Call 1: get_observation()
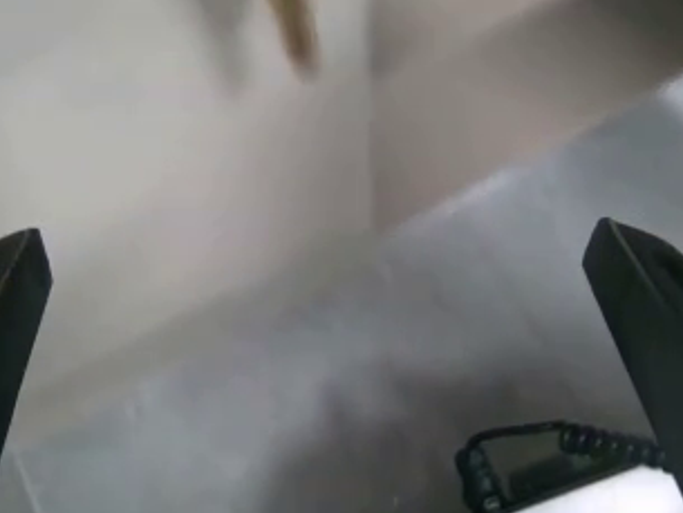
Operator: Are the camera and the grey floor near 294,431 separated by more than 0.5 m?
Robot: yes
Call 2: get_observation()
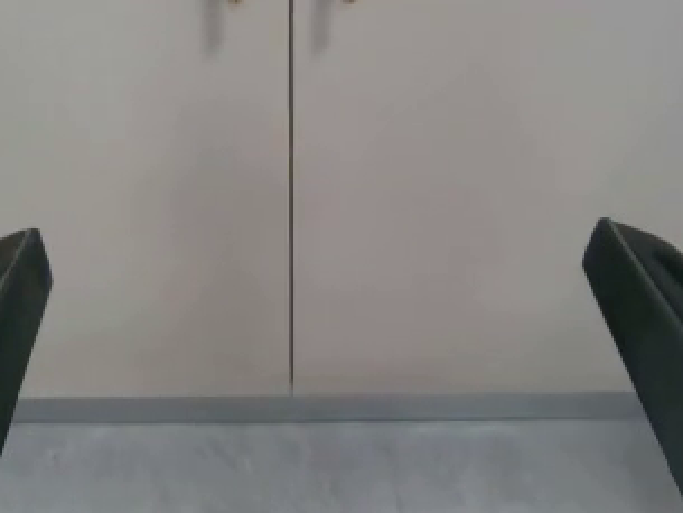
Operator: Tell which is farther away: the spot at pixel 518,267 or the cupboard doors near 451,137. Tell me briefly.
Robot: The spot at pixel 518,267, I'd say.
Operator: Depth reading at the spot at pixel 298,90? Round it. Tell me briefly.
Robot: About 0.61 m from the camera.
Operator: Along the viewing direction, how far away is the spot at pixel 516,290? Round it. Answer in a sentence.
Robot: I'd estimate 0.77 m.
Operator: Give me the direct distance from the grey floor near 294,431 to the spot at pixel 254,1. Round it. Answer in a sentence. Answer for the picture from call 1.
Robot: The distance is about 0.58 m.
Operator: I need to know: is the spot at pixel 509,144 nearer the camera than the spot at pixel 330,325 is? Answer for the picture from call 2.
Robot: yes
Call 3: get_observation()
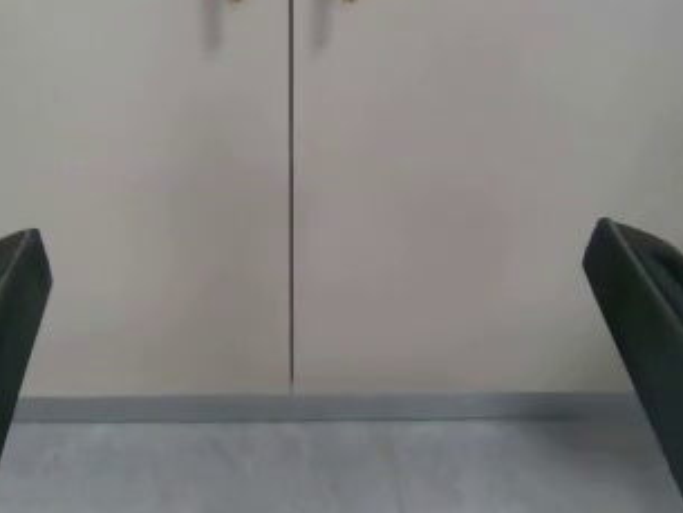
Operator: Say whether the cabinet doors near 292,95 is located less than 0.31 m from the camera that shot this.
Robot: no
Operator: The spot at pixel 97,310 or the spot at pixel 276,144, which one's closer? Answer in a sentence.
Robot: The nearer one is the spot at pixel 276,144.
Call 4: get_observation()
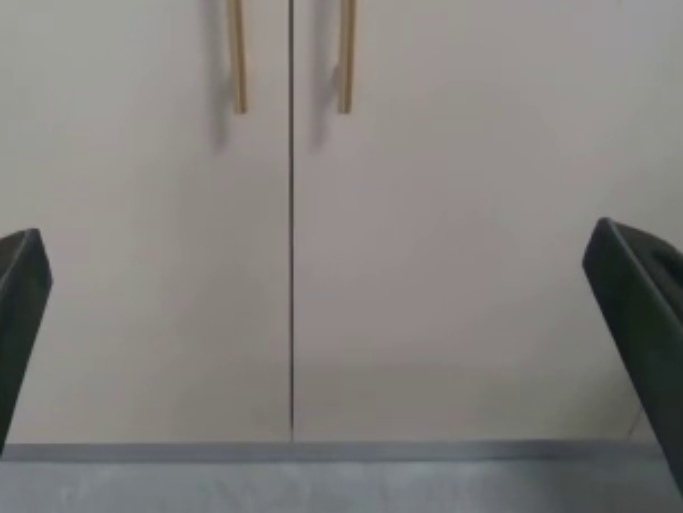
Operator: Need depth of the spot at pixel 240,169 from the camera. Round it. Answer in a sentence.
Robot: The camera is 0.65 m from the spot at pixel 240,169.
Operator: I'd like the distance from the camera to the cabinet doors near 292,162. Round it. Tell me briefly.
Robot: Somewhere near 0.65 m.
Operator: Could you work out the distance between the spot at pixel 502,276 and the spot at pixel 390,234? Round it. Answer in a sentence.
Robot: They're about 0.13 m apart.
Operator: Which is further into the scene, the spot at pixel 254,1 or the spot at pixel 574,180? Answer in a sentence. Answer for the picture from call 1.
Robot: The spot at pixel 574,180 lies farther out.
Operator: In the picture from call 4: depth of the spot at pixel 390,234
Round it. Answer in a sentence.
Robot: The depth is 0.71 m.
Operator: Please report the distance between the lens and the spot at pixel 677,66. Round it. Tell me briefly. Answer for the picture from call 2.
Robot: Looks like 0.62 m.
